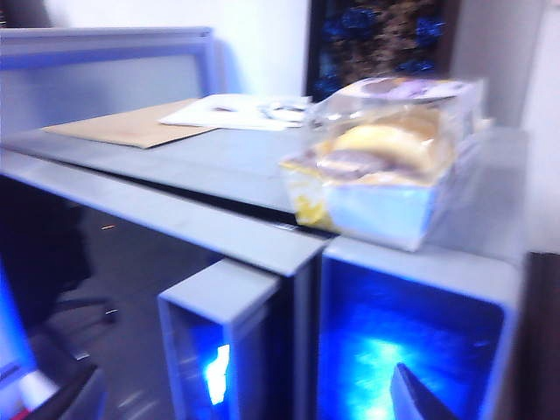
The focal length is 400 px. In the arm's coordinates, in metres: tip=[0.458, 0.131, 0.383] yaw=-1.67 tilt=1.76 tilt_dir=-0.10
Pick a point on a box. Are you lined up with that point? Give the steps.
Box: pixel (385, 162)
Spot straight below the gripper: below the image
Error right in the image ~ 0.050 m
Error up in the image ~ 0.092 m
Image right, in the arm's axes = (cos(yaw), sin(yaw)) = (cos(-1.67), sin(-1.67)) = (-0.099, -0.995)
Image up, in the arm's axes = (-sin(yaw), cos(yaw)) = (0.995, -0.099)
Move = error right * image right + error up * image up = 0.050 * (-0.099, -0.995) + 0.092 * (0.995, -0.099) = (0.087, -0.059) m
Target = tip + move = (0.458, 0.131) + (0.087, -0.059) = (0.545, 0.072) m
Distance to move = sqrt(0.087**2 + (-0.059)**2) = 0.105 m
Lined up (within 0.02 m)? 0.105 >= 0.02, so no
